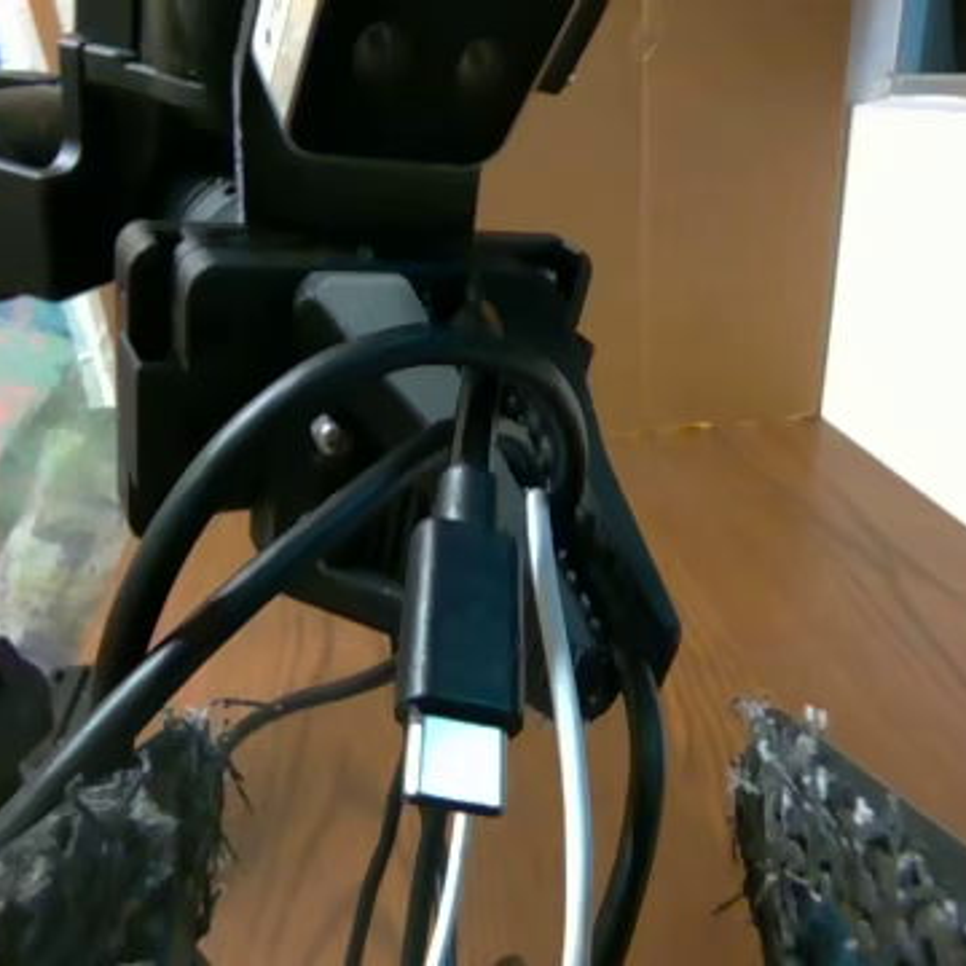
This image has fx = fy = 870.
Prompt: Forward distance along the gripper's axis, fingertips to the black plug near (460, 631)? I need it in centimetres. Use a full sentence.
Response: Counting only the direction the gripper points, the black plug near (460, 631) is ahead of the jaw tips by 1.8 centimetres.

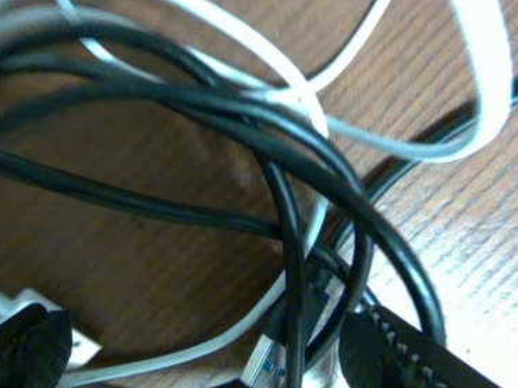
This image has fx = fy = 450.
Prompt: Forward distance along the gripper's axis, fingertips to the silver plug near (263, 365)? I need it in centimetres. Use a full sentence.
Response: Counting only the direction the gripper points, the silver plug near (263, 365) is ahead of the jaw tips by 1.2 centimetres.

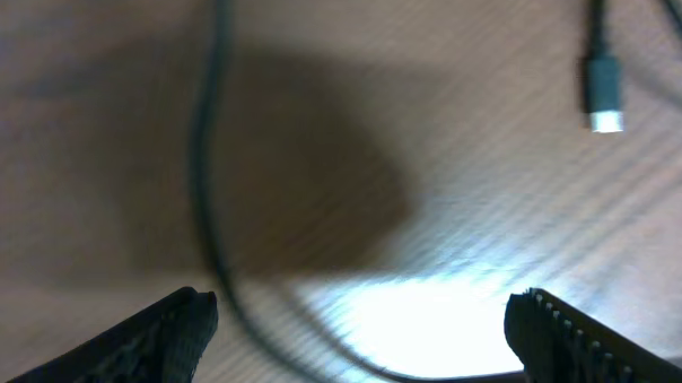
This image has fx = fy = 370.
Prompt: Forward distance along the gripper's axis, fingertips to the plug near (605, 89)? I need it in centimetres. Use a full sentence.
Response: Counting only the direction the gripper points, the plug near (605, 89) is ahead of the jaw tips by 6.8 centimetres.

